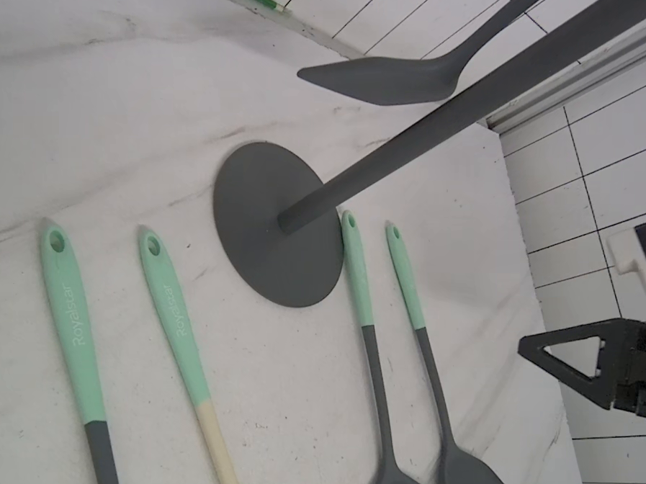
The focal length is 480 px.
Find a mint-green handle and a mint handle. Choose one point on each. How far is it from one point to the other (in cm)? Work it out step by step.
Mint-green handle: at (57, 249), depth ≈ 29.0 cm
Mint handle: at (168, 297), depth ≈ 32.3 cm
Difference across the image ≈ 6.4 cm
Depth difference = 32.3 - 29.0 = 3.3 cm
Distance = sqrt(difference across the image^2 + depth difference^2) = sqrt(6.4^2 + 3.3^2) = 7.2 cm
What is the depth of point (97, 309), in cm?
29.7
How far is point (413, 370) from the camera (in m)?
0.50
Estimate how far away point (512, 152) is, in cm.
78.4
